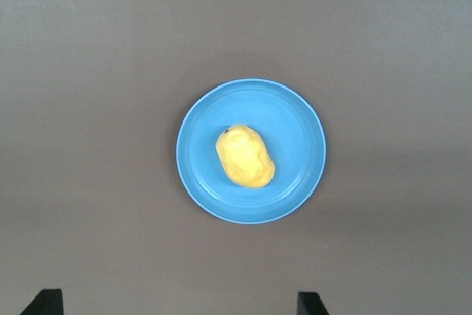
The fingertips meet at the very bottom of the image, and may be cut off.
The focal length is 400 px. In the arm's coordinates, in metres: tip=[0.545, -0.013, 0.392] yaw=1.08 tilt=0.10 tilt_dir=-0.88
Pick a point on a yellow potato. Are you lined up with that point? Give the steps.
Yellow potato: pixel (247, 164)
Going straight down, the gripper lands at: (209, 141)
Gap right in the image ≈ 0.048 m
Gap up in the image ≈ -0.023 m
Image right, in the arm's axes = (cos(yaw), sin(yaw)) = (cos(1.08), sin(1.08)) = (0.471, 0.882)
Image up, in the arm's axes = (-sin(yaw), cos(yaw)) = (-0.882, 0.471)
Move = gap right · image right + gap up · image up = 0.048 · (0.471, 0.882) + (-0.023) · (-0.882, 0.471) = (0.043, 0.032) m
Goal = tip + move = (0.545, -0.013) + (0.043, 0.032) = (0.588, 0.019) m
Distance to move = √(0.043² + 0.032²) = 0.054 m
Lined up (within 0.02 m)? 0.054 ≥ 0.02, so no
